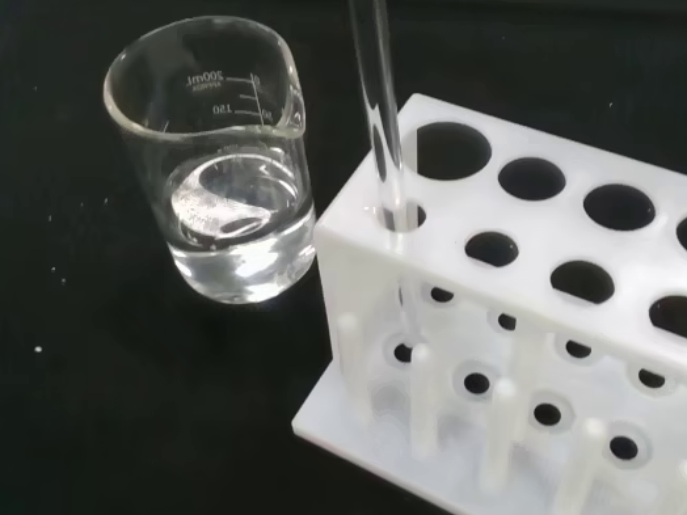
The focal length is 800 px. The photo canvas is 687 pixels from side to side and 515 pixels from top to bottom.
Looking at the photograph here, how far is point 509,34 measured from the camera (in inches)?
17.32

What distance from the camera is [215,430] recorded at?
308mm

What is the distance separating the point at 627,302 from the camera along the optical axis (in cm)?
22.5

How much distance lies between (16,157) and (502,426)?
0.947 ft

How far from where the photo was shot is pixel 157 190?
0.303 metres

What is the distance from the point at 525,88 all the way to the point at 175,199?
0.662ft

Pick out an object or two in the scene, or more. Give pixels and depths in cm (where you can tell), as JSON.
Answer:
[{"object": "white test tube rack", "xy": [598, 337], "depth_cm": 22.1}, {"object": "clear glass beaker", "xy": [223, 178]}, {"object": "thin clear glass rod", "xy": [379, 126]}]

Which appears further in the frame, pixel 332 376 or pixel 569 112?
pixel 569 112

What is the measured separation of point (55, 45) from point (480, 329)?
11.97 inches

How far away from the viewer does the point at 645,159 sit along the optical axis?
37.6cm

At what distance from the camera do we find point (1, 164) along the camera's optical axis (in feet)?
1.346

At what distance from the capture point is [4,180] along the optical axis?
40.3cm

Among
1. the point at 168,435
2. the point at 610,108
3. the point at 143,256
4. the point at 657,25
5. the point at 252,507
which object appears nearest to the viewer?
the point at 252,507

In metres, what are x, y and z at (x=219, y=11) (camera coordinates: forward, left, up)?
(0.475, 0.072, 0.144)

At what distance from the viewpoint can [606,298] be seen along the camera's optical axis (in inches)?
9.16

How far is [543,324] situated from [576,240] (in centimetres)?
2.9

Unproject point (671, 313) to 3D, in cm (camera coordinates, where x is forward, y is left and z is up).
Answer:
(22.9, -9.4, -1.6)

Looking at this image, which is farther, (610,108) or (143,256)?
(610,108)
